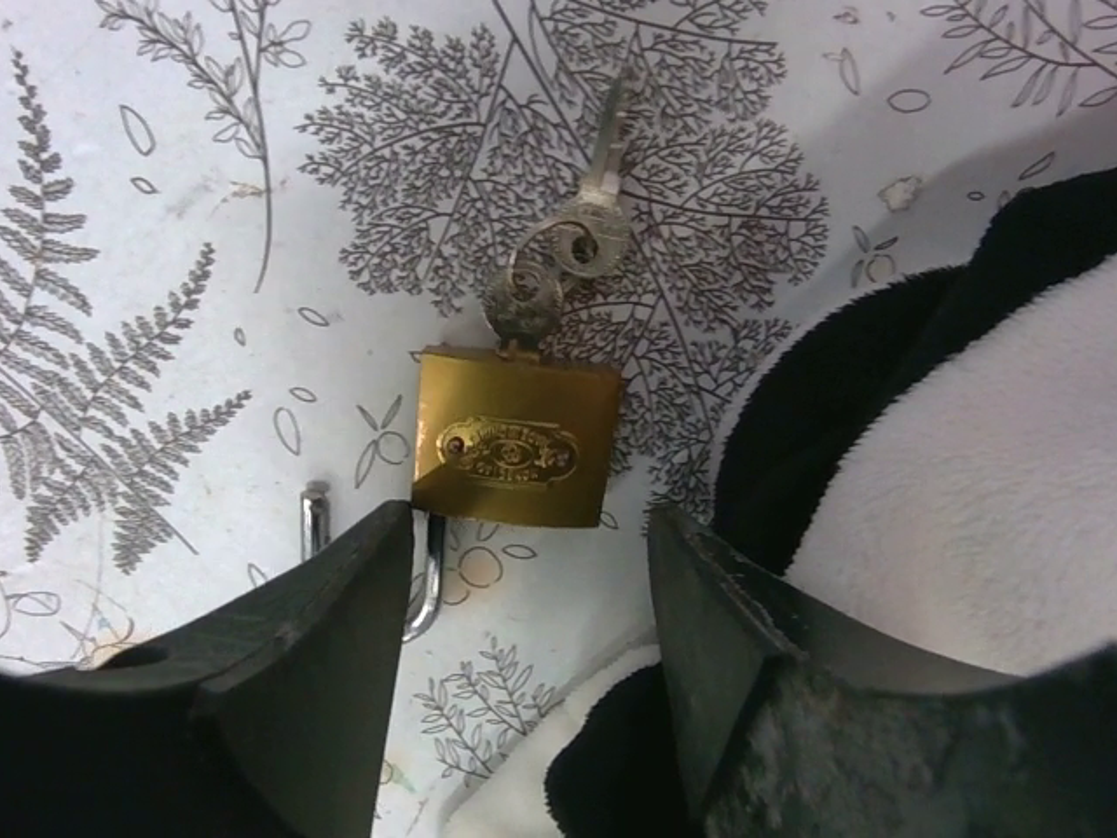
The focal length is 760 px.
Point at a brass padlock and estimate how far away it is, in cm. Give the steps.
Location: (519, 411)
Endpoints: (418, 424), (611, 446)
Span in pixels = sqrt((611 - 418)**2 + (446 - 424)**2) = 194 px
Physical span ~ 3.6 cm
Depth = focal length * physical span / span in pixels = 760 * 3.6 / 194 = 14.1 cm
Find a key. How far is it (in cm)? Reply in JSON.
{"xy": [590, 222], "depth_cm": 13.8}
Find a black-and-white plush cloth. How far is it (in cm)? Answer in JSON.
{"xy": [992, 472], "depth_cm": 9.4}
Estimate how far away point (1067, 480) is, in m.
0.091
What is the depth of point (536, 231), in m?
0.139
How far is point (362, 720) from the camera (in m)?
0.100
